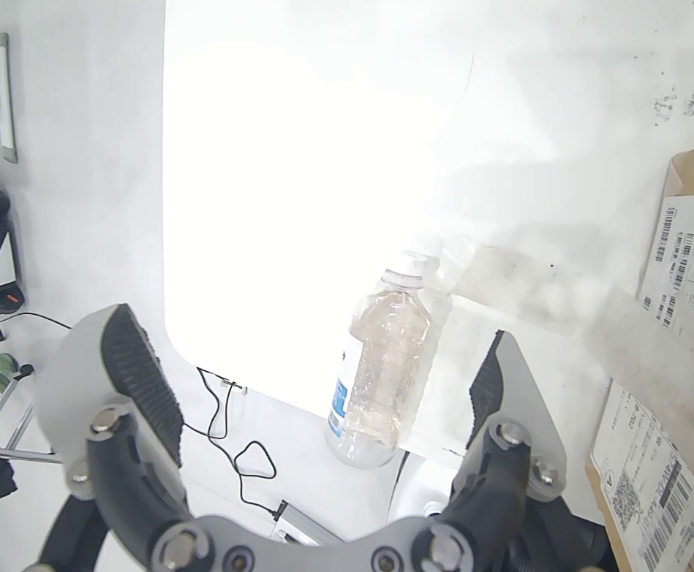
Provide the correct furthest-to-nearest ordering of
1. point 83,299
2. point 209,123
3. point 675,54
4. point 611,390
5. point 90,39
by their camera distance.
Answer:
point 83,299 > point 90,39 > point 209,123 > point 611,390 > point 675,54

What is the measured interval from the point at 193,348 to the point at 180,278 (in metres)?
0.09

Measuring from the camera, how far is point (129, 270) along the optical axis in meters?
1.23

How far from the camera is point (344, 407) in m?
0.27

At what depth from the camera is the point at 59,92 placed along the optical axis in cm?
116.2

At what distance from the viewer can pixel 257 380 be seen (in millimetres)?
376

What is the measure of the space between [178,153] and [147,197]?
94.8 cm

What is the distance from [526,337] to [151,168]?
121.1 centimetres

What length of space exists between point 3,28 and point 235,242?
175.7 cm

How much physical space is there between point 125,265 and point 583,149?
138.2 centimetres

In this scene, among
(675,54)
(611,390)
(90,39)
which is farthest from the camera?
(90,39)

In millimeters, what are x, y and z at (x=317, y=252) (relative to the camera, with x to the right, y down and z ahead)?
(-27, -30, 321)

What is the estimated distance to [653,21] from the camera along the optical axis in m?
0.22

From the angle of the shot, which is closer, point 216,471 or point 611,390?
point 611,390

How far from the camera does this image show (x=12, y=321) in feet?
5.01

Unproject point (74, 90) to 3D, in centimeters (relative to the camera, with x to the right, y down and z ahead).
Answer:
(-93.8, -68.5, 114.1)

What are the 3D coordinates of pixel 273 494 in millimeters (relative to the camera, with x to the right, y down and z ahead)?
(-267, 769, 1204)

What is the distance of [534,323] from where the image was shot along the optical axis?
0.903ft

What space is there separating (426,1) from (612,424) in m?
0.32

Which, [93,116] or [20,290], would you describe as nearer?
[93,116]

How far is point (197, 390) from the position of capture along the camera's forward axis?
47.79 inches

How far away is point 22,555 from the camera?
88.01 inches

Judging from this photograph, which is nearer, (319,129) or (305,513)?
(319,129)
